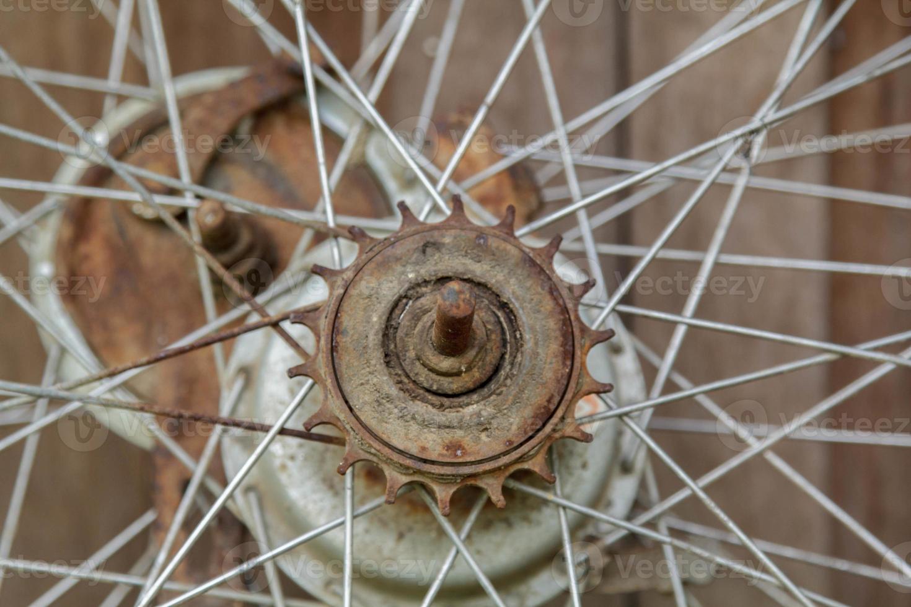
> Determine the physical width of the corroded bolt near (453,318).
0.9 centimetres
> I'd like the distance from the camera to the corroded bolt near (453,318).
33.0 centimetres
